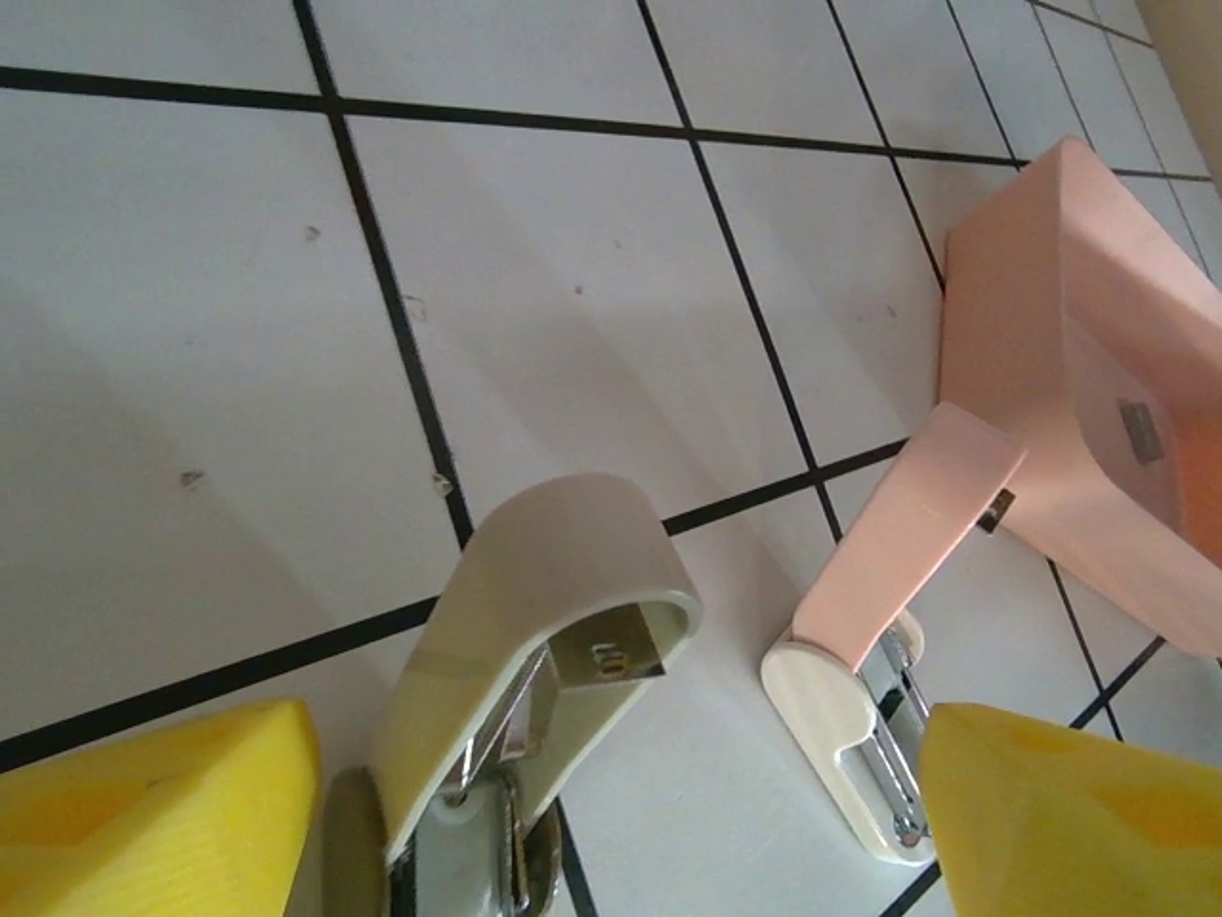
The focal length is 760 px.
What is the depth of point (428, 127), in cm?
16.0
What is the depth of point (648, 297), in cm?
18.2
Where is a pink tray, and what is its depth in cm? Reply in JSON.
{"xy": [1079, 319], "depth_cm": 30.9}
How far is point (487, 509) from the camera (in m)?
0.144
